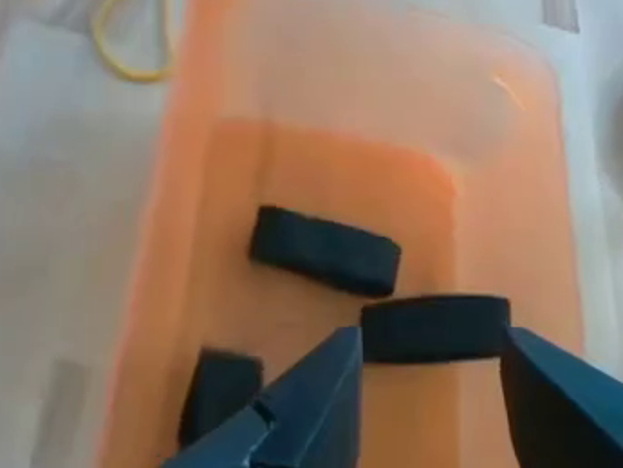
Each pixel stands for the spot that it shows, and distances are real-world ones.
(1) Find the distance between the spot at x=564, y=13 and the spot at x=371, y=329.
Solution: About 23.2 cm.
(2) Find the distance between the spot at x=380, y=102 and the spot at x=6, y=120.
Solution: About 14.6 cm.
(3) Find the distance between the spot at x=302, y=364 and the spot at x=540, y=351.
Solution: About 3.8 cm.
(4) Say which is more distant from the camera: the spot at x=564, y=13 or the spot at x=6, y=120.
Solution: The spot at x=564, y=13.
